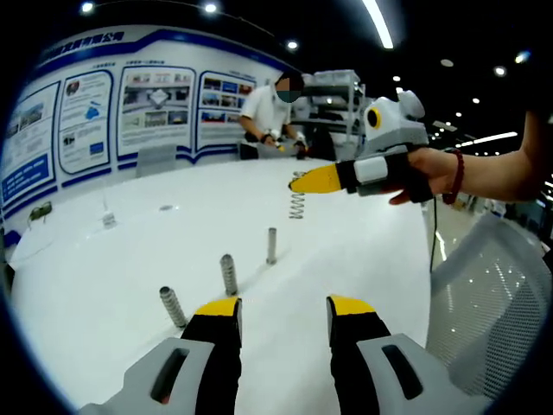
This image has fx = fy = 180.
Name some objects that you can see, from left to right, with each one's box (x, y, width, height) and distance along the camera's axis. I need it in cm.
information poster: [118, 67, 76, 89]; 140.3 cm
gray mesh chair: [136, 144, 40, 33]; 138.8 cm
metal rod: [159, 286, 29, 42]; 12.9 cm
information poster: [196, 72, 59, 78]; 205.4 cm
metal rod: [220, 254, 18, 43]; 19.1 cm
metal rod: [266, 227, 10, 38]; 27.1 cm
metal storage shelf: [302, 85, 62, 15]; 208.0 cm

